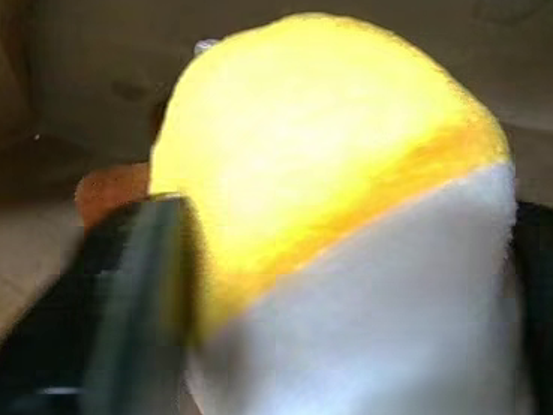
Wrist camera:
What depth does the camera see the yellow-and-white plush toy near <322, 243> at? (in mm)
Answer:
Somewhere near 71 millimeters.
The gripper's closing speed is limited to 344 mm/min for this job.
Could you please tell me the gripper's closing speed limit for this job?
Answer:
The gripper's closing speed is limited to 344 mm/min.
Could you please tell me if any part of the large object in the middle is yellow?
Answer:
Yes, part of it is yellow.
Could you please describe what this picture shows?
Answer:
A blurry close-up shows a soft-looking, rounded object in two colours, with dark gripper-like parts at the sides and a brownish surface behind it.
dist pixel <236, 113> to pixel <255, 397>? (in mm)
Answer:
I'd say 40 millimeters.
